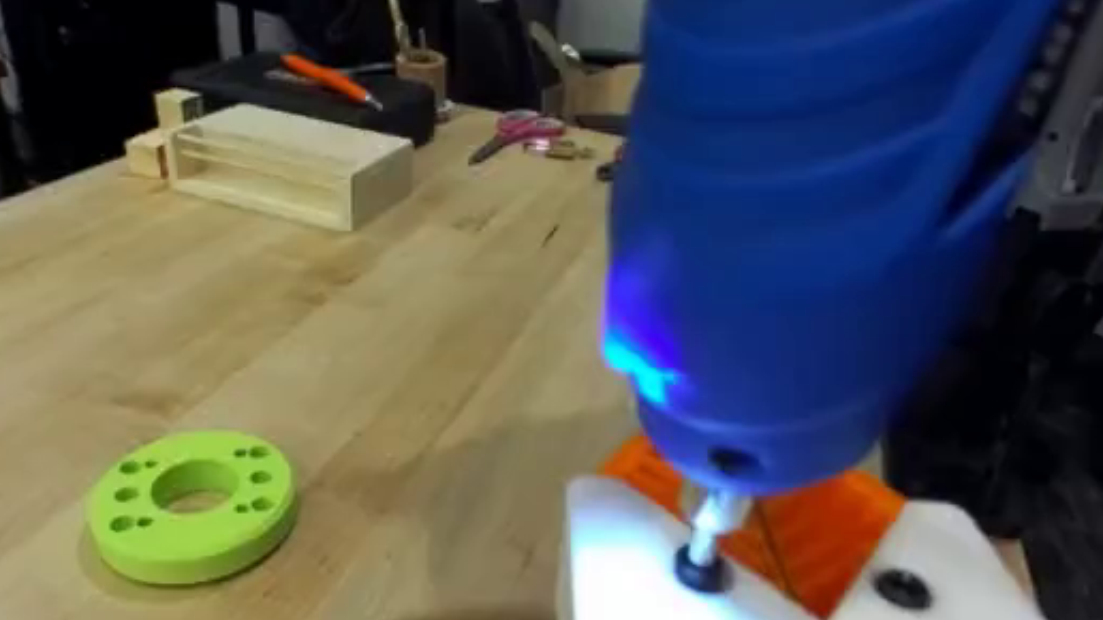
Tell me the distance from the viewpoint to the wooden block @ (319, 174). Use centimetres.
65.2 cm.
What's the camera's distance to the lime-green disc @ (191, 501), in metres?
0.374 m.
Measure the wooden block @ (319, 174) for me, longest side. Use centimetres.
21.1 cm.
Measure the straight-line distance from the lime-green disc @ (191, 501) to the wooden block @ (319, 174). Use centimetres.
35.9 cm.
